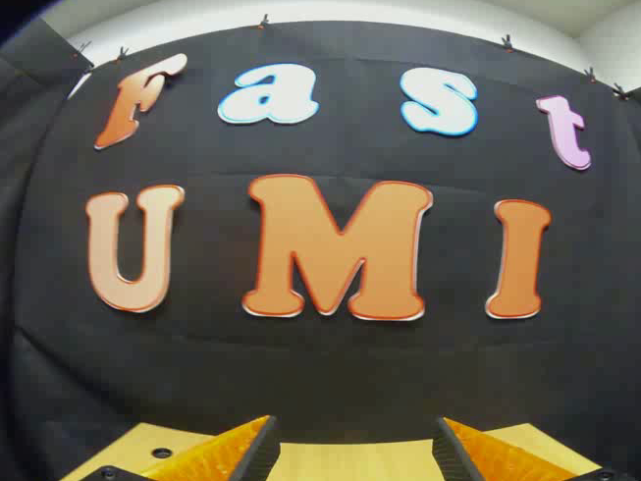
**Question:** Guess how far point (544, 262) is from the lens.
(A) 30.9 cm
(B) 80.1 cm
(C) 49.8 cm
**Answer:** (C)

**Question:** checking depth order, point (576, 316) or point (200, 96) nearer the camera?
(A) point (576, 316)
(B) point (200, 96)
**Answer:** (A)

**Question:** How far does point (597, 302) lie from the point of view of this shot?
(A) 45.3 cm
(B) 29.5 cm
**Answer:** (A)

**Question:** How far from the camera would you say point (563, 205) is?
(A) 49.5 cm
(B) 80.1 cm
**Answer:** (A)

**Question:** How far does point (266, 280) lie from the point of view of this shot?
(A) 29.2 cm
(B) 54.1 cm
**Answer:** (B)

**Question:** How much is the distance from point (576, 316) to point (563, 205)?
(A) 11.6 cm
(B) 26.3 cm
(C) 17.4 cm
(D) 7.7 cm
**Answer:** (B)

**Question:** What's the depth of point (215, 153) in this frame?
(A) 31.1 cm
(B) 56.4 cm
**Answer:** (B)

